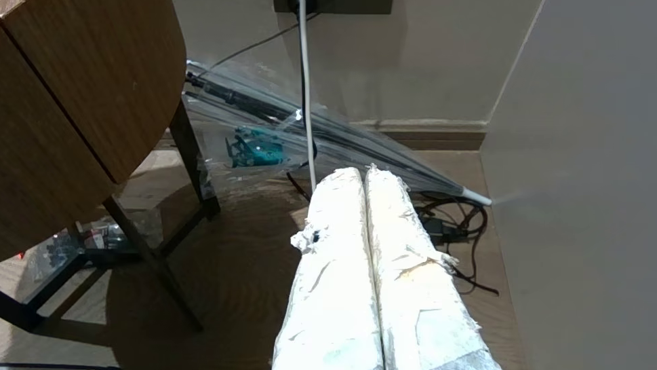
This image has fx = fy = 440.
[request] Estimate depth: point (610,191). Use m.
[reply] 0.498
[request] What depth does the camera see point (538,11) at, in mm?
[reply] 681
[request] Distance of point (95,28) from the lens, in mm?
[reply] 277
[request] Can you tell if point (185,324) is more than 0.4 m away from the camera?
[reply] Yes.
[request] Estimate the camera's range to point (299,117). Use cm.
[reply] 77.8
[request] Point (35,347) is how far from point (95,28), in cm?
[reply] 65.0
